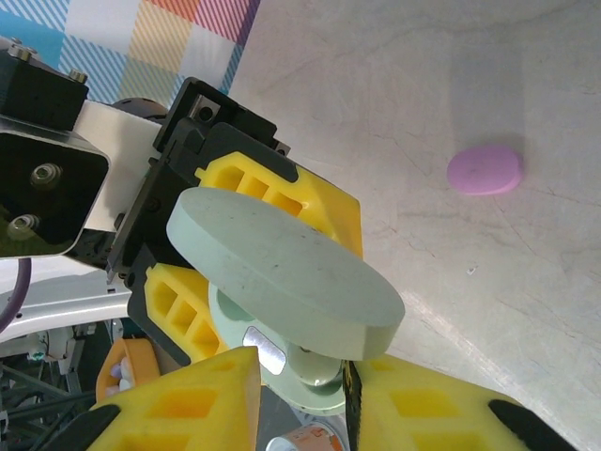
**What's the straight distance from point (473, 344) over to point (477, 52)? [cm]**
27.4

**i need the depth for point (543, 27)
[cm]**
30.8

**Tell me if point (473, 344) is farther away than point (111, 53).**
nope

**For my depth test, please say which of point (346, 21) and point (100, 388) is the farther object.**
point (100, 388)

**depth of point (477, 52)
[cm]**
34.7

